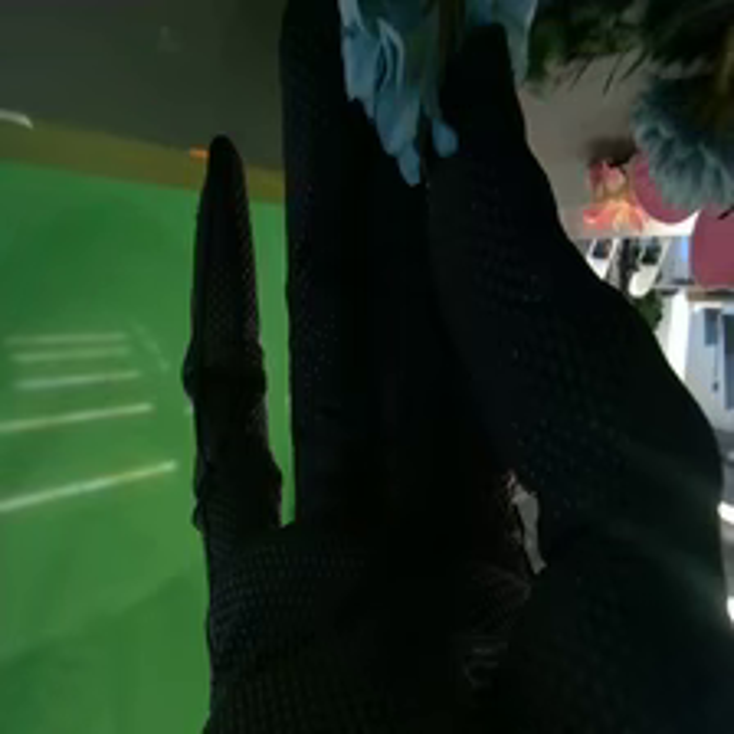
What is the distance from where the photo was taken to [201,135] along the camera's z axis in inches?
8.22
